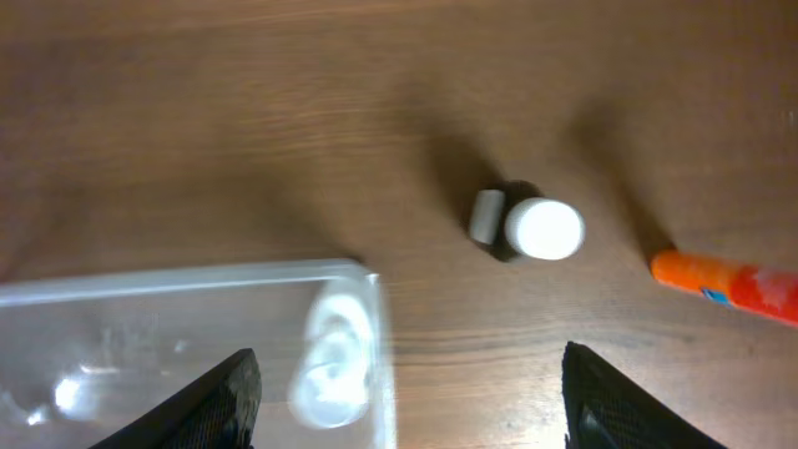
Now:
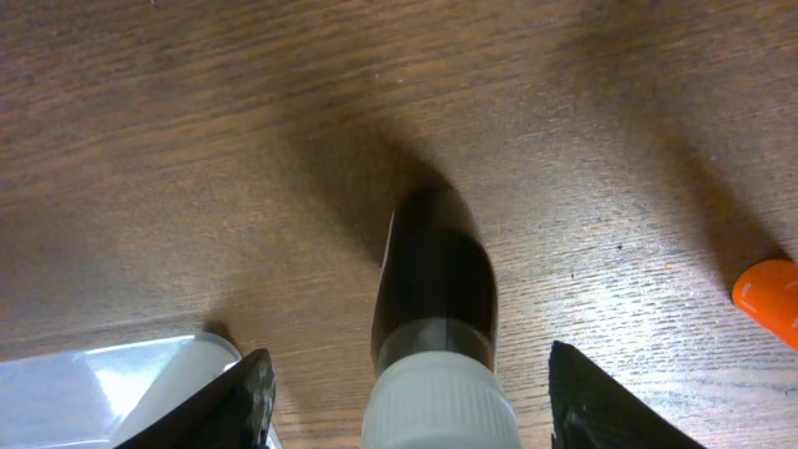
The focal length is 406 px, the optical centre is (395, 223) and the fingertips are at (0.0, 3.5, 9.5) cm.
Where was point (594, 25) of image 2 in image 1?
[584, 120]
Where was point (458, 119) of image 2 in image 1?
[516, 154]
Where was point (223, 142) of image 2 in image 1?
[392, 148]
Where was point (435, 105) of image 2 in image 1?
[506, 146]
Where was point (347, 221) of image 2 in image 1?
[451, 200]
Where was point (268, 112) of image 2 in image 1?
[420, 137]
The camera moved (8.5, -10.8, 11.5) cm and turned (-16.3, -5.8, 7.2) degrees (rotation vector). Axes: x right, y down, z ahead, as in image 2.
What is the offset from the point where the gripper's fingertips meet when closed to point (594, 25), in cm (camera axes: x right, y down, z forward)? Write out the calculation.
In image 1: (584, 120)
Lens distortion: small
Without the rotation = (584, 120) rotated by (16.3, 5.8, -7.2) degrees = (642, -59)
Parallax in y = -59 - 25 = -84 px
Pixels from centre = -59 - 223 = -282 px
Depth = (focal length * move down - pixels from centre * move ahead) / parallax = (406 * (-10.8) - (-282) * 11.5) / (-84) = (-4384.8 - (-3243)) / (-84) = -1141.8 / (-84) = 13.6 cm
Right of the camera = (x - centre x) * depth / focal length = (594 - 395) * 13.6 / 406 = 6.7 cm
Down from the camera = (y - centre y) * depth / focal length = (25 - 223) * 13.6 / 406 = -6.6 cm
Offset = (right, down, depth) - fingertips = (6.7, -6.6, 13.6) - (0.0, 3.5, 9.5) = (6.7, -10.1, 4.1) cm
Between the fingers? no
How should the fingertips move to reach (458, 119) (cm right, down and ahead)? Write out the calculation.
In image 1: (516, 154)
Lens distortion: small
Without the rotation = (516, 154) rotated by (16.3, 5.8, -7.2) degrees = (559, 0)
Parallax in y = 0 - 119 = -119 px
Pixels from centre = 0 - 223 = -223 px
Depth = (focal length * move down - pixels from centre * move ahead) / parallax = (406 * (-10.8) - (-223) * 11.5) / (-119) = (-4384.8 - (-2564.5)) / (-119) = -1820.3 / (-119) = 15.3 cm
Right of the camera = (x - centre x) * depth / focal length = (458 - 395) * 15.3 / 406 = 2.4 cm
Down from the camera = (y - centre y) * depth / focal length = (119 - 223) * 15.3 / 406 = -3.9 cm
Offset = (right, down, depth) - fingertips = (2.4, -3.9, 15.3) - (0.0, 3.5, 9.5) = (2.4, -7.4, 5.8) cm
Between the fingers? no
